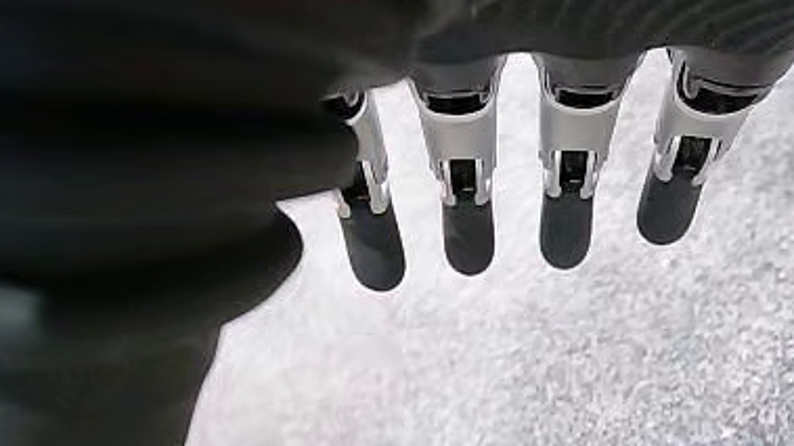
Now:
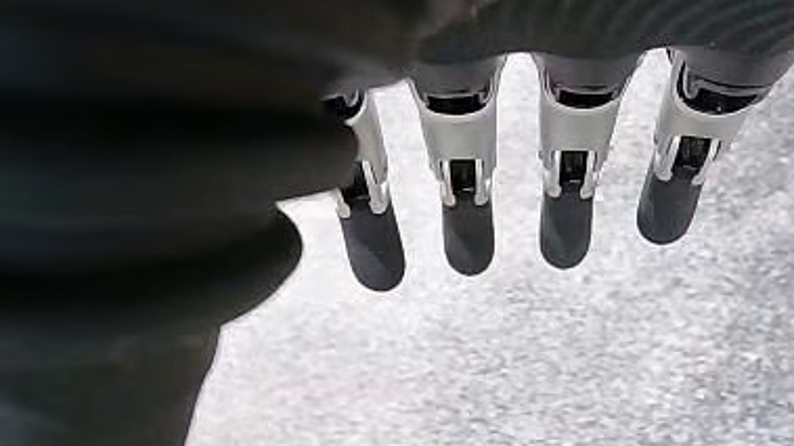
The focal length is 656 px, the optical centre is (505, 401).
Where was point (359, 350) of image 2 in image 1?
[450, 329]
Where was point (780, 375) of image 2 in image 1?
out of view
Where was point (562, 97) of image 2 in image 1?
on the gripper
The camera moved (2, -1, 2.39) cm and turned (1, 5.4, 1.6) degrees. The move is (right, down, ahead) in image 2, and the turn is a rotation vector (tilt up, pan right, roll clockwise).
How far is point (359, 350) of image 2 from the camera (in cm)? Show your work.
Match in image 1: (450, 329)
Lens distortion: small
Corrected for the turn = (450, 329) rotated by (-1, -5.4, -1.6) degrees = (385, 342)
Shift in x = 385 - 359 = 26 px
Pixels from centre = 385 - 505 = -120 px
Depth = (focal length * move right - pixels from centre * move ahead) / shift = (656 * 2 - (-120) * 2.39) / 26 = (1312 - (-286.8)) / 26 = 1598.8 / 26 = 61.5 cm
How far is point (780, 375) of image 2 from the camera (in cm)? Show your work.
Match in image 1: out of view, so can't triangulate
Depth: about 52.6 cm
